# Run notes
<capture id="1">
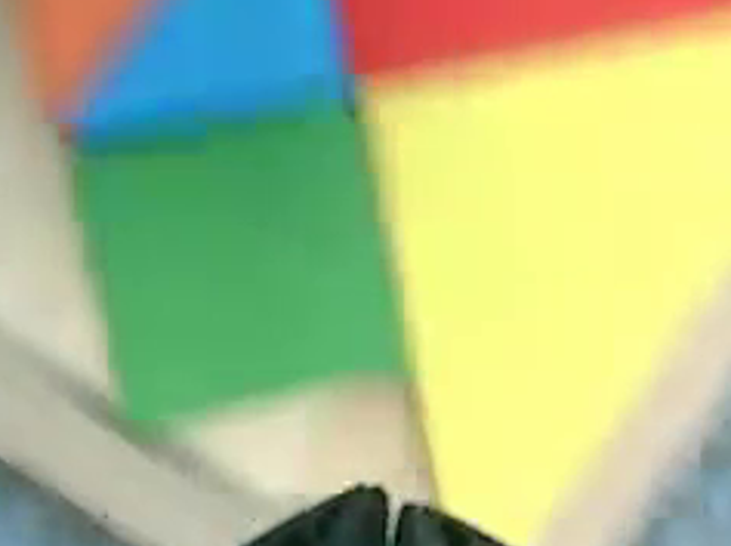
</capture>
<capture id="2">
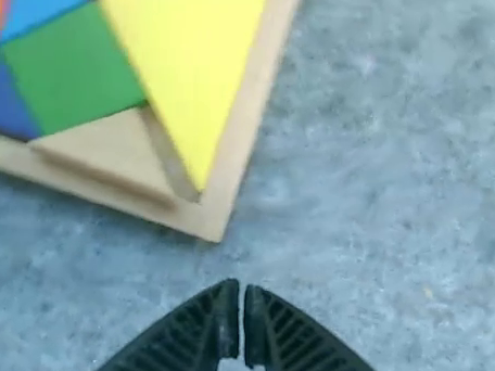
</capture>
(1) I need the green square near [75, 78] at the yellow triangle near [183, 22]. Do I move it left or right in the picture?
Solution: Right.
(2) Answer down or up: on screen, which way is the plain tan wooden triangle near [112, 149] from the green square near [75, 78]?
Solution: Down.
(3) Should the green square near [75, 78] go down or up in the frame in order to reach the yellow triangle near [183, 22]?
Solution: Up.
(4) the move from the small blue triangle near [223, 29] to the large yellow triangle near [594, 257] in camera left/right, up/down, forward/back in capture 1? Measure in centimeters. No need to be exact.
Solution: 5 centimetres right / 3 centimetres down / 0 centimetres forward.
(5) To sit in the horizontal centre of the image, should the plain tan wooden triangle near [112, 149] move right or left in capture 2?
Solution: Right.
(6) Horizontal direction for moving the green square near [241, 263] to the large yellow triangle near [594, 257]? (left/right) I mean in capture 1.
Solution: Right.
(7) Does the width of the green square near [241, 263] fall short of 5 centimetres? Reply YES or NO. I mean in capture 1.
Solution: YES.
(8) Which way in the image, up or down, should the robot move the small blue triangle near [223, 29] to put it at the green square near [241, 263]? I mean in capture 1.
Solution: Down.
